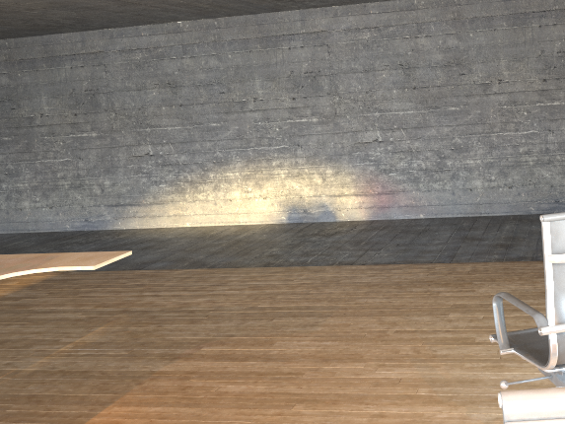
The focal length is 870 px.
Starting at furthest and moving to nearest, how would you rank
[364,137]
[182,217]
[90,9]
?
[182,217], [364,137], [90,9]

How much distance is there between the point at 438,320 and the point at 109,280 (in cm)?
336

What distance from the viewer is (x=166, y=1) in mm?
8610

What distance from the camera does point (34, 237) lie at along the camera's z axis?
11.5 metres

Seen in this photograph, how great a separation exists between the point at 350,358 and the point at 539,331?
2.10m

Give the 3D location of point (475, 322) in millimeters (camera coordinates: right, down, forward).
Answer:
(1196, 682, 5437)

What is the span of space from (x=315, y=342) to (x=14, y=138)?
775 centimetres

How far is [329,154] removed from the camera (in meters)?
10.5

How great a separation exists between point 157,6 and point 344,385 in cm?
561

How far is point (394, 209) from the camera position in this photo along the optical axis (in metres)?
10.4

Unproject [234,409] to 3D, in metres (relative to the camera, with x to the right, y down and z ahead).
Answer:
(-0.23, 0.94, 4.37)

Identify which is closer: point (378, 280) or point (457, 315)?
point (457, 315)

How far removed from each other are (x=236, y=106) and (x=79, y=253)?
6275mm

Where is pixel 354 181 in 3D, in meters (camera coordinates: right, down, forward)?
(0.87, -0.36, 10.49)

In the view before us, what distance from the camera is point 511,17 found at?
961 centimetres

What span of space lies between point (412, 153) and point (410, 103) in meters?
0.60

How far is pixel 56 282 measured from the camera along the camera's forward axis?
26.1 feet

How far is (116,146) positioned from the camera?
11418mm

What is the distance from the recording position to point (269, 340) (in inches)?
216

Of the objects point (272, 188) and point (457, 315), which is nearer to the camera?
point (457, 315)

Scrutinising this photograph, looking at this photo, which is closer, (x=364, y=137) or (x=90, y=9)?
(x=90, y=9)

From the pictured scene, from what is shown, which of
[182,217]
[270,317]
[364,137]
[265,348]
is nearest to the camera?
[265,348]

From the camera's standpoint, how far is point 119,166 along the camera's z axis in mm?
11450
